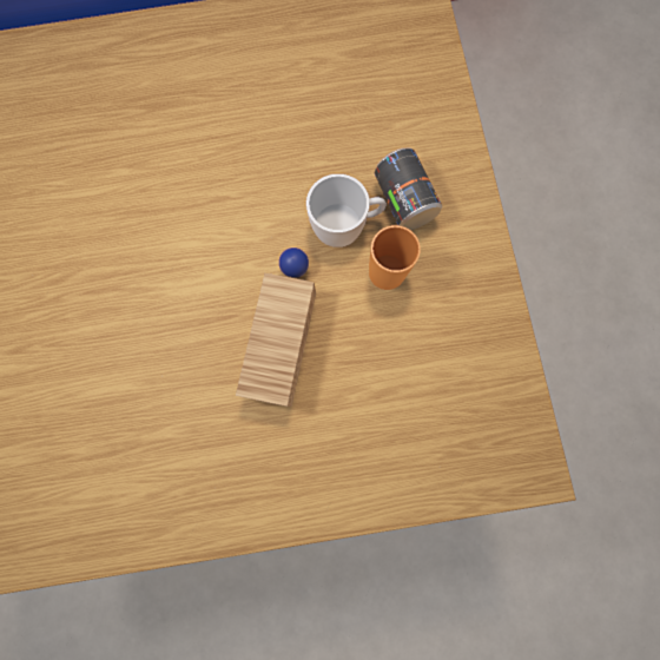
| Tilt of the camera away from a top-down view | 10° |
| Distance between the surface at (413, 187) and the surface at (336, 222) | 14 cm |
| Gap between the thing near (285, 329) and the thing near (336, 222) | 8 cm |
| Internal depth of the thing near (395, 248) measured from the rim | 10 cm |
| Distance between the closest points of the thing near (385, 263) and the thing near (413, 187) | 4 cm |
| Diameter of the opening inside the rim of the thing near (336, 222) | 9 cm |
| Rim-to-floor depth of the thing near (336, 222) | 8 cm |
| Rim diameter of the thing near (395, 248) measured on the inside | 6 cm |
